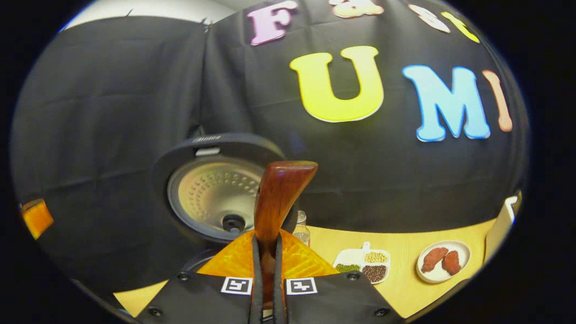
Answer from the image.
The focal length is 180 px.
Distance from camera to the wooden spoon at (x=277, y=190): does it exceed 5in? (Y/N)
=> N
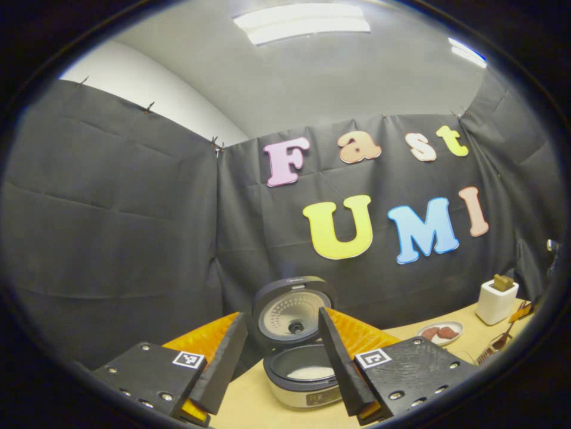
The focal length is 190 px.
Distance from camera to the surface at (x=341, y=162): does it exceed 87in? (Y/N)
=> N
